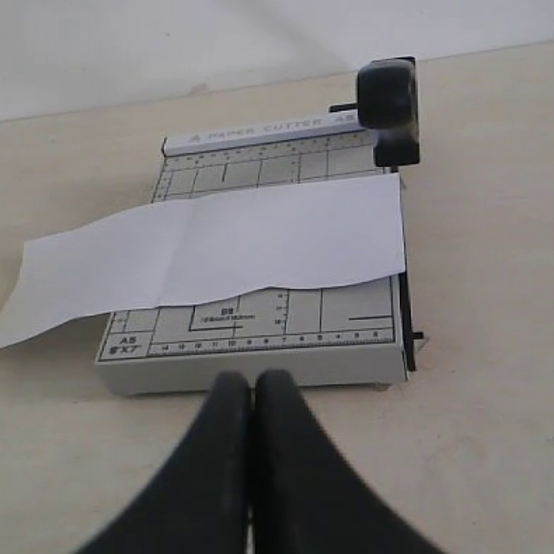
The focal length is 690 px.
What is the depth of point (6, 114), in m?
0.756
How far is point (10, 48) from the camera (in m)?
0.697
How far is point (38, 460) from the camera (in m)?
0.409
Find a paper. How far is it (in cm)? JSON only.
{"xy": [330, 233], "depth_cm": 43.6}
